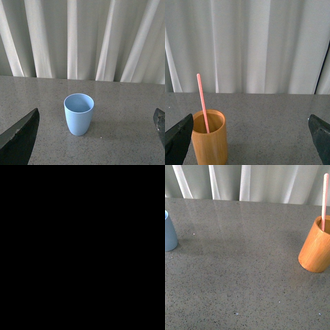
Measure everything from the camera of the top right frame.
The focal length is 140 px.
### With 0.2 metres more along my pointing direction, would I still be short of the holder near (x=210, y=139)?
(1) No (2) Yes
(1)

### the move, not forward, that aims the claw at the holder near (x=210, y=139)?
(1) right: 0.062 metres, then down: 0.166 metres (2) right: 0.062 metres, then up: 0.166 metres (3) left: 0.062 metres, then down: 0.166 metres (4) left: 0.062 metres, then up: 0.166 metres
(3)

